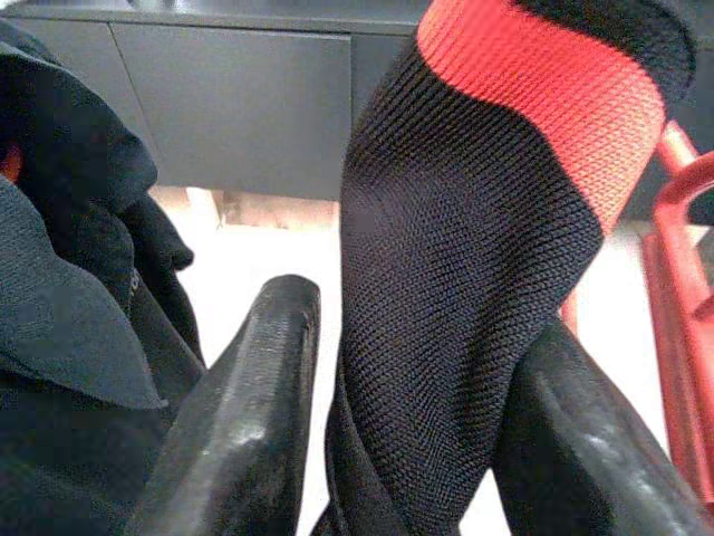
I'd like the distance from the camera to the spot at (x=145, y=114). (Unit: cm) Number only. 75.8
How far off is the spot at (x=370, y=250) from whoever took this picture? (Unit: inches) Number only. 2.8
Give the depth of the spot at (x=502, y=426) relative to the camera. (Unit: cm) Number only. 6.8
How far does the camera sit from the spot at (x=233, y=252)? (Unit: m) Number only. 1.011
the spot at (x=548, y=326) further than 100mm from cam no
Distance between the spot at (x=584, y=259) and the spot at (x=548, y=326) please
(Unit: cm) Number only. 1.2
